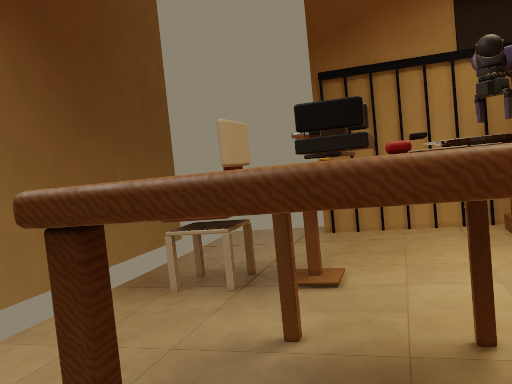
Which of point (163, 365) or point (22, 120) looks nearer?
point (163, 365)

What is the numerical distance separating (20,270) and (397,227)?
3.378 metres

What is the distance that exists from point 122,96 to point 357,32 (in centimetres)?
241.4

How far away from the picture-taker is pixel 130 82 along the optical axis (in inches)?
182.14

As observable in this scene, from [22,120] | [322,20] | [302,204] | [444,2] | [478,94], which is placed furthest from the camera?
[322,20]

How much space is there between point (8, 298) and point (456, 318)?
8.958ft

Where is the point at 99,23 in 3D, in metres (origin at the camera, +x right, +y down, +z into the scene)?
(-1.444, -1.554, 4.209)

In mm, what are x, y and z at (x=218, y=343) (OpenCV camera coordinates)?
(-166, 673, 2025)

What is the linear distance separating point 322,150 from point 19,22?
3256 millimetres

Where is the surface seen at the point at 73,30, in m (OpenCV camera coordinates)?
(-1.543, -1.365, 3.857)

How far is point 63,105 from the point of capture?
12.045 ft

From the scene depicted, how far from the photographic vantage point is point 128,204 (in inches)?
24.72

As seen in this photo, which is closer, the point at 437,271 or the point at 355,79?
the point at 437,271

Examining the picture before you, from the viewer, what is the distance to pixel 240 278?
318.4 cm

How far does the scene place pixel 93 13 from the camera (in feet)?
13.566

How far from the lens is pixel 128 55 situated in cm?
462.9

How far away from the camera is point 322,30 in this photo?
15.276 feet

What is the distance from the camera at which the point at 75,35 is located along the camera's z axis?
3.876 m

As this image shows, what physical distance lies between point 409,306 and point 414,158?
1.939m

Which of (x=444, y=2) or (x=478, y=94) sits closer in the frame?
(x=478, y=94)

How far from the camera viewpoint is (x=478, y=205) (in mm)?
1687

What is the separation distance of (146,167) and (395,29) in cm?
285.9

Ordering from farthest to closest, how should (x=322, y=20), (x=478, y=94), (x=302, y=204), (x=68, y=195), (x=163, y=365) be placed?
(x=322, y=20) → (x=163, y=365) → (x=478, y=94) → (x=68, y=195) → (x=302, y=204)
